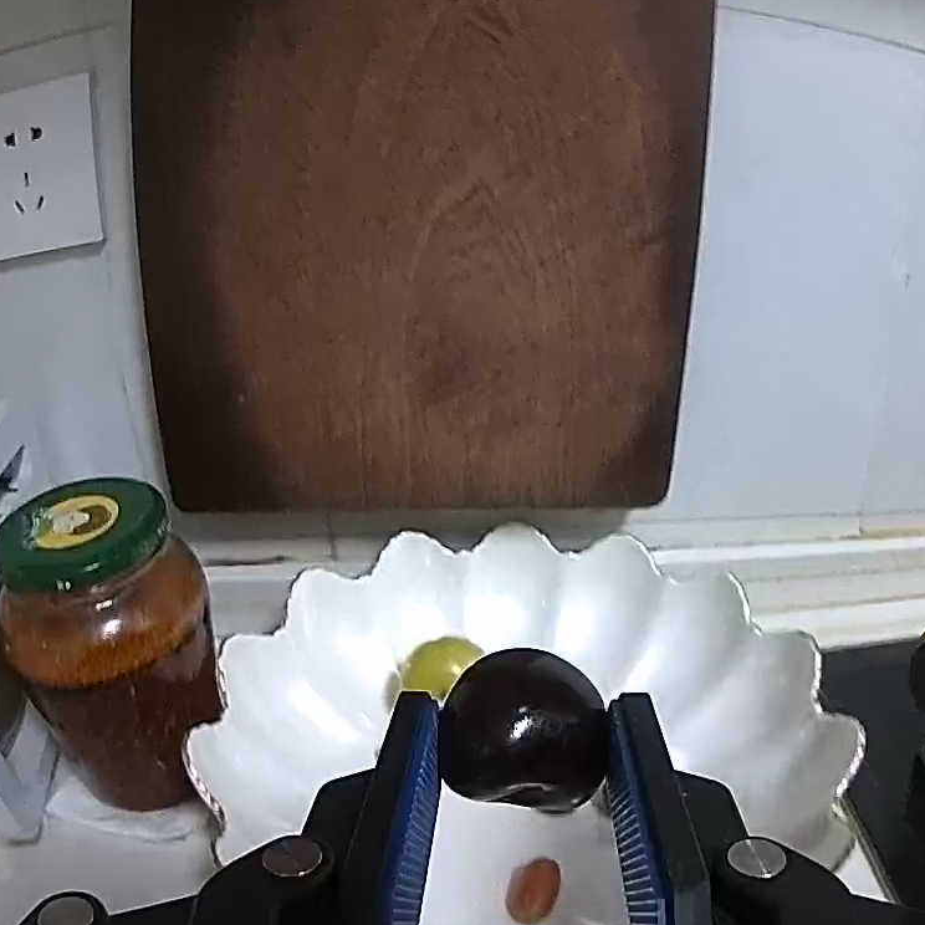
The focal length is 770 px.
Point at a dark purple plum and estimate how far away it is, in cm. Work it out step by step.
Location: (529, 730)
Opposite edges: (523, 806), (527, 649)
Span in pixels = √((527 − 523)² + (806 − 649)²) = 157 px
Real span ≈ 2.6 cm
Depth = focal length × real span ÷ span in pixels = 770 × 2.6 ÷ 157 = 12.8 cm
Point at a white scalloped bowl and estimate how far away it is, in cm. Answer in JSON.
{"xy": [731, 659], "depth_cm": 38.0}
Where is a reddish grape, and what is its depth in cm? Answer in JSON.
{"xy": [535, 889], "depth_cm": 28.4}
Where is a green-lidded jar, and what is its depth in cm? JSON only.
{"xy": [103, 640], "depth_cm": 27.2}
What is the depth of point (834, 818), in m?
0.267
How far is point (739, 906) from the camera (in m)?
0.070
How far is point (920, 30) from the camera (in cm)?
31.2
